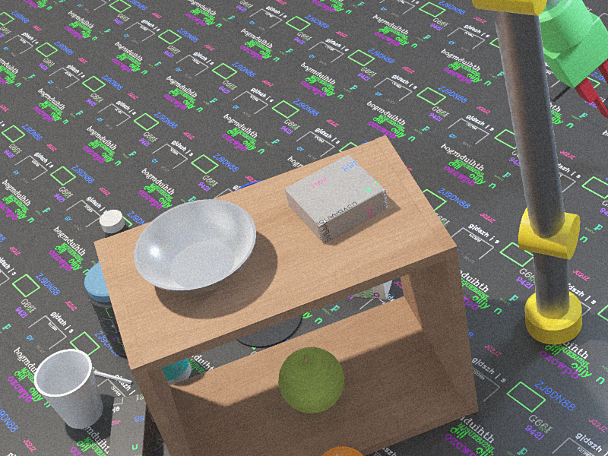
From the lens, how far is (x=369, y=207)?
1216 millimetres

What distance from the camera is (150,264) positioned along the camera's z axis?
1210 mm

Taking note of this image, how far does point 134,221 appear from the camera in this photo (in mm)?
1719

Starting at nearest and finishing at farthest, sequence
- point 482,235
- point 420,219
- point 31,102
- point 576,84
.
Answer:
point 420,219, point 576,84, point 482,235, point 31,102

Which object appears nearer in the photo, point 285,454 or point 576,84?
point 285,454

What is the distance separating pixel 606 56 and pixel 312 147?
1.607ft

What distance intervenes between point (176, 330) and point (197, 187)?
608 millimetres

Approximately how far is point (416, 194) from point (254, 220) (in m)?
0.177

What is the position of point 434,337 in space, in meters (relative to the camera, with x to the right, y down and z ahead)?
(0.158, 0.133, 1.399)

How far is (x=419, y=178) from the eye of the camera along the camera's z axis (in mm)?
1671

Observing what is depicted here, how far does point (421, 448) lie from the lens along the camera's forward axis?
1.348 m

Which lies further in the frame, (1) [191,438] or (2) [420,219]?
(1) [191,438]

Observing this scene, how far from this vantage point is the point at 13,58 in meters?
2.090

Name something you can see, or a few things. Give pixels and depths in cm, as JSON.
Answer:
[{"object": "box", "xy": [337, 198], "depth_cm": 121.6}, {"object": "cup", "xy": [66, 378], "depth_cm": 147.0}]

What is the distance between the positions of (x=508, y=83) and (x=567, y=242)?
257 millimetres

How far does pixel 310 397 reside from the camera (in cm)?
134.8

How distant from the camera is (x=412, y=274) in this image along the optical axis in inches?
54.74

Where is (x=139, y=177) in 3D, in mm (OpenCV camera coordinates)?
(-255, -78, 1789)
